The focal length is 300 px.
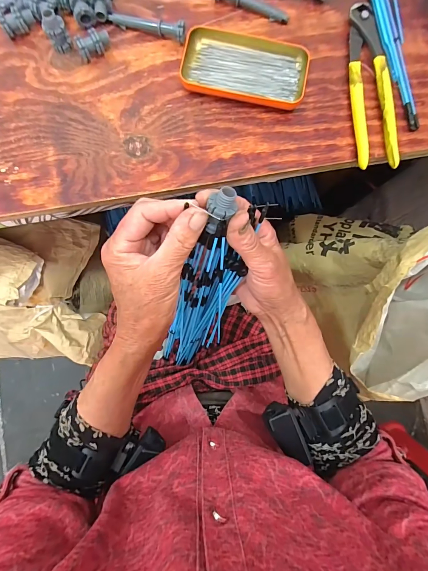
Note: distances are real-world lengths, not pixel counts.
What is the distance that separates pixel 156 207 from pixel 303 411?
0.267 m

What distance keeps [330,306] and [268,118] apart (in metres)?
0.566

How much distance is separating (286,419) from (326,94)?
1.274 feet

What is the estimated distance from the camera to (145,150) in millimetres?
349

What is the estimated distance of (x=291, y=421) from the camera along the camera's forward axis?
0.321 meters

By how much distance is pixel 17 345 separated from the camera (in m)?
0.834

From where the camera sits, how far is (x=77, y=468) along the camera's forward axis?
29.4 cm

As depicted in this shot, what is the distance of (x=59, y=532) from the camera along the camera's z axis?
0.242 meters

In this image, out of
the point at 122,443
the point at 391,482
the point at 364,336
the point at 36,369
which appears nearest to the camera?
the point at 391,482

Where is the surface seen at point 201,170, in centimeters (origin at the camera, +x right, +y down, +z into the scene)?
(-1.4, -13.4, 34.8)

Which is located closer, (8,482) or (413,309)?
(8,482)

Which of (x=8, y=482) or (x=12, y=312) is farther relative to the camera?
(x=12, y=312)

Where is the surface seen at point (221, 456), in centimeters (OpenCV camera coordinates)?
(0.7, 16.2, 28.3)

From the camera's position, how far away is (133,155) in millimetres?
348

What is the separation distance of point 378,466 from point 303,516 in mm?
107

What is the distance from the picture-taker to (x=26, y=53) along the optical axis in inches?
14.24

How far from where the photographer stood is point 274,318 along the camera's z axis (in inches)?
12.31

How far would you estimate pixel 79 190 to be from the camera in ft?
1.114

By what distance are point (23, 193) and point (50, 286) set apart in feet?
1.314

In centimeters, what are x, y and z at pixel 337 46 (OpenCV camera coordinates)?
(15.7, -30.3, 37.8)

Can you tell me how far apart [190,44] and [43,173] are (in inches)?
9.17

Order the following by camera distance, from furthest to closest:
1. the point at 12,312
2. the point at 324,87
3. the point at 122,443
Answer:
the point at 12,312, the point at 324,87, the point at 122,443

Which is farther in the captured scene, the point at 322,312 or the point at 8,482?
the point at 322,312
